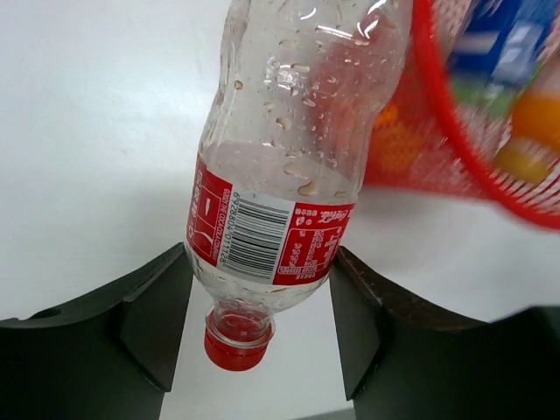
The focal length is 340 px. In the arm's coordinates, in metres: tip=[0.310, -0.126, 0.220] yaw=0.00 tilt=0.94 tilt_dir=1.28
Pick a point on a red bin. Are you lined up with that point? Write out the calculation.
Red bin: pixel (454, 153)
Going straight down, the gripper lands at: (261, 251)
Offset right in the image ≈ 0.116 m
Offset up in the image ≈ 0.051 m
Image right, in the arm's axes = (cos(yaw), sin(yaw)) = (cos(0.00), sin(0.00)) = (1.000, 0.000)
Image up, in the arm's axes = (-sin(yaw), cos(yaw)) = (0.000, 1.000)
Move = offset right × image right + offset up × image up = 0.116 × (1.000, 0.000) + 0.051 × (0.000, 1.000) = (0.116, 0.051) m
New position = tip + move = (0.310, -0.126) + (0.116, 0.051) = (0.426, -0.075) m
Distance to move = √(0.116² + 0.051²) = 0.127 m
Lined up (within 0.02 m)? 0.127 ≥ 0.02, so no
